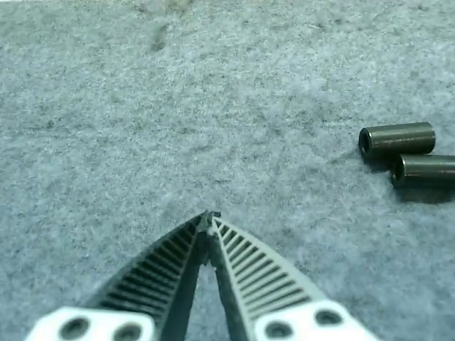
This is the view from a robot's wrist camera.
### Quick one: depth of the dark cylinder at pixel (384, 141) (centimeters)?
About 17.3 cm

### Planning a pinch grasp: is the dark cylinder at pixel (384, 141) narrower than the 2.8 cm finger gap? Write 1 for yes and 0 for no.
1

